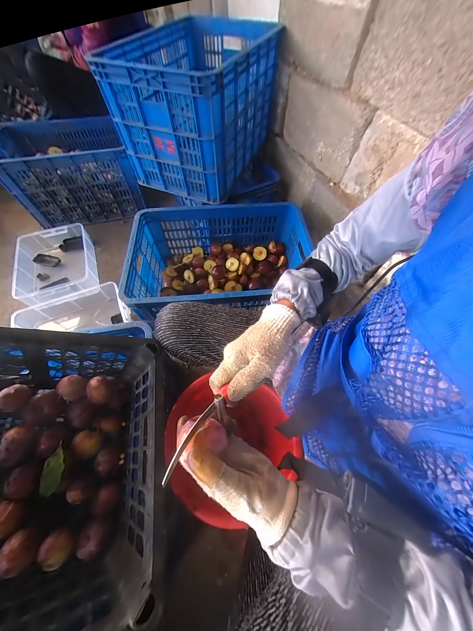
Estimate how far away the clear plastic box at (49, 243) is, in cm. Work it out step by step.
Edges: (11, 282), (97, 262)
Actual size ≈ 37.1 cm
Size in pixels = √((97 - 11)² + (282 - 262)²) = 88 px
Focal length ≈ 210 px
Distance = focal length · actual size / size in pixels = 210 · 37.1 / 88 = 88.5 cm
